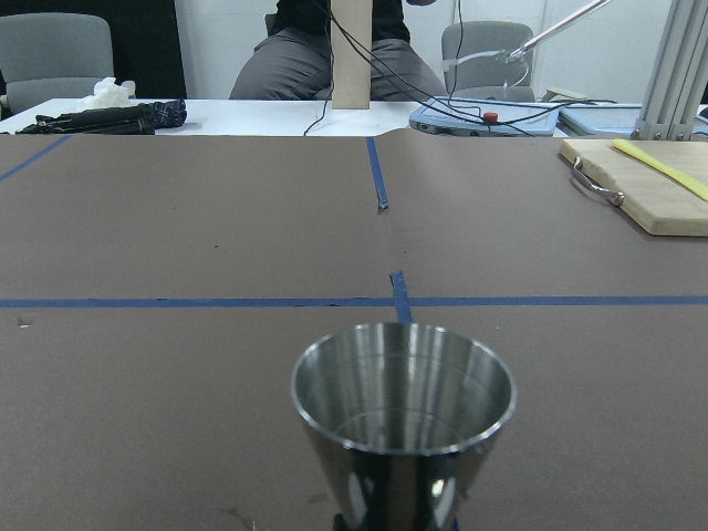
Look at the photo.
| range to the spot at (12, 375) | 290 millimeters |
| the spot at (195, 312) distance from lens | 345 millimeters |
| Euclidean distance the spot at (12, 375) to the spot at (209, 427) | 126 millimeters |
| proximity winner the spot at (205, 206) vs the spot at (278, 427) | the spot at (278, 427) |
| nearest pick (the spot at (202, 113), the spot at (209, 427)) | the spot at (209, 427) |
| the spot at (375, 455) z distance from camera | 146 millimeters |
